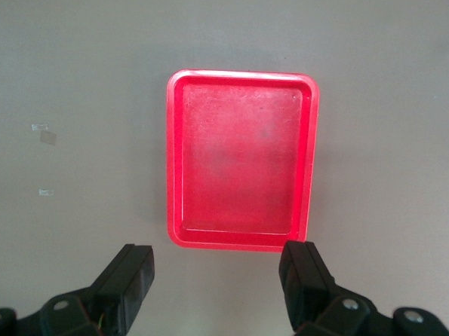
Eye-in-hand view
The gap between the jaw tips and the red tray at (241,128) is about 0.399 m.
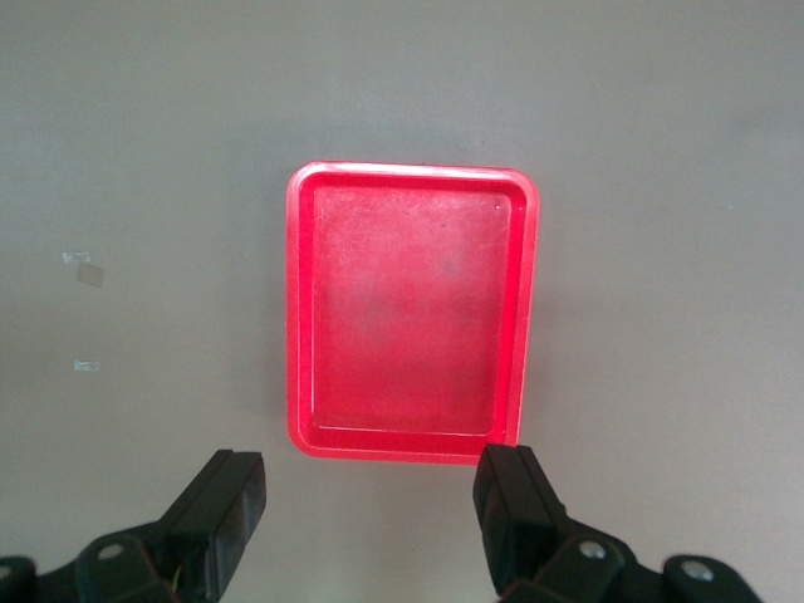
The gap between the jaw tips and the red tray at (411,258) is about 0.401 m.
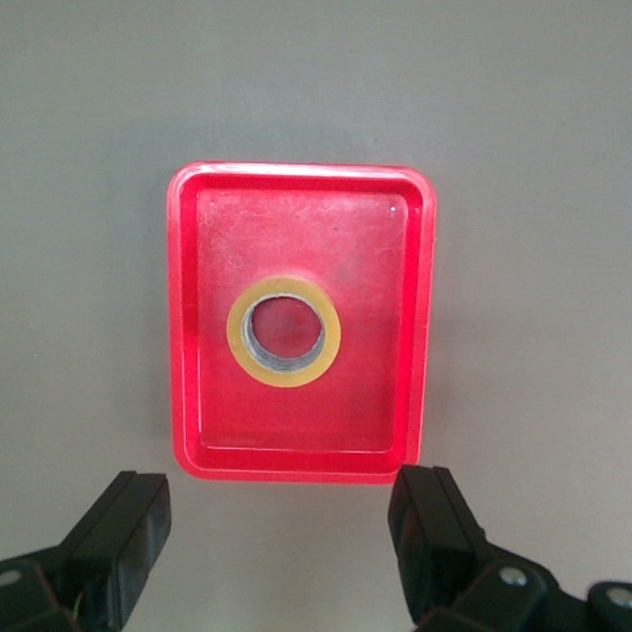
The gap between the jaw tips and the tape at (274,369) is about 0.355 m.
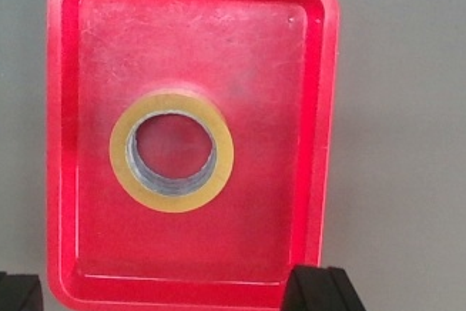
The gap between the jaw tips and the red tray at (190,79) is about 0.385 m.
